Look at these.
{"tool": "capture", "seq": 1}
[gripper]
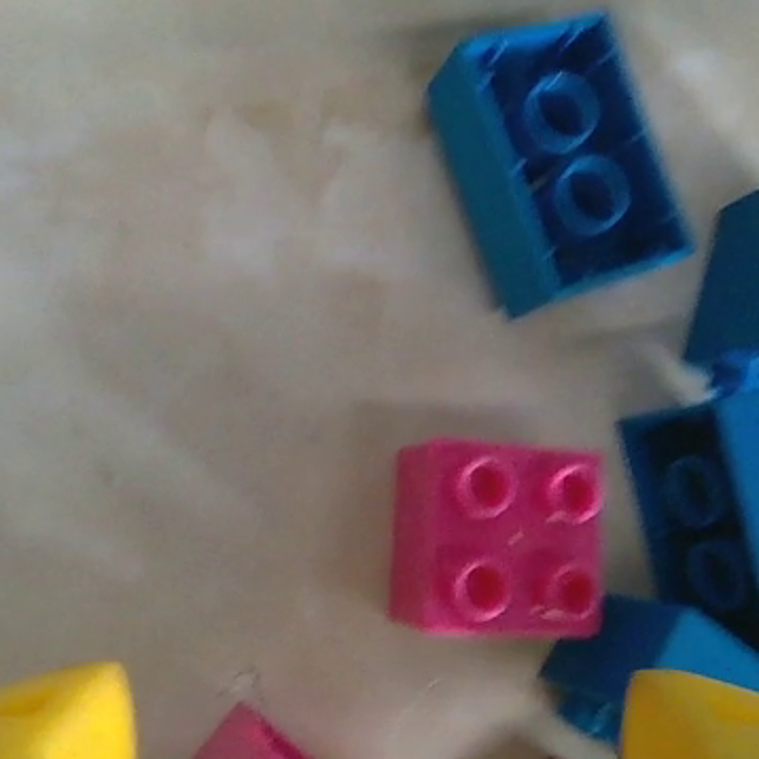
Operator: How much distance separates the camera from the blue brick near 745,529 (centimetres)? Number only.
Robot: 13.8
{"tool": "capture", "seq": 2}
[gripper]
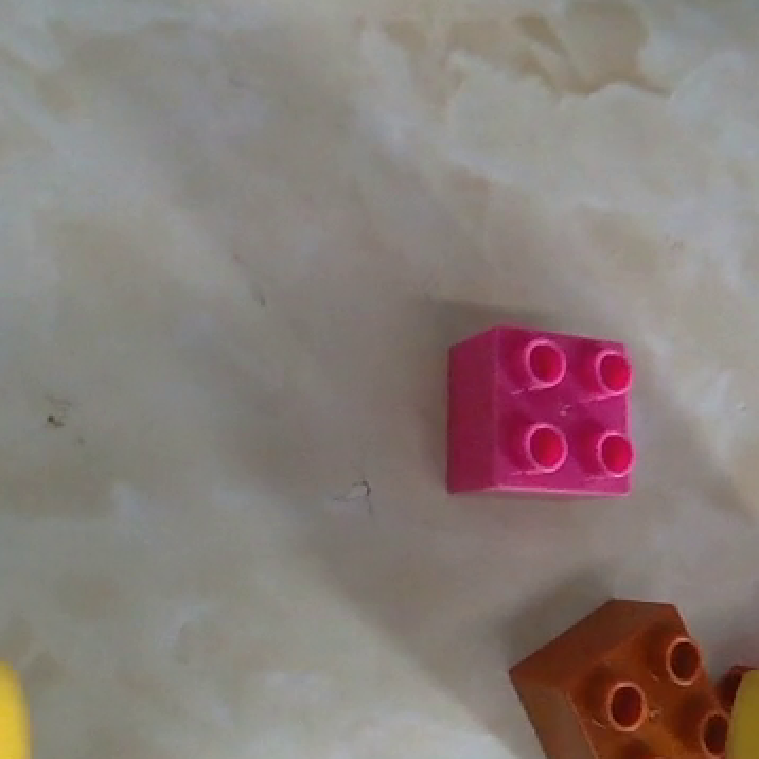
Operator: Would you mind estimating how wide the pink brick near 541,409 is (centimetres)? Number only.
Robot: 3.7
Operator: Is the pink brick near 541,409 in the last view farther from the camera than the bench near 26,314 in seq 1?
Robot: yes
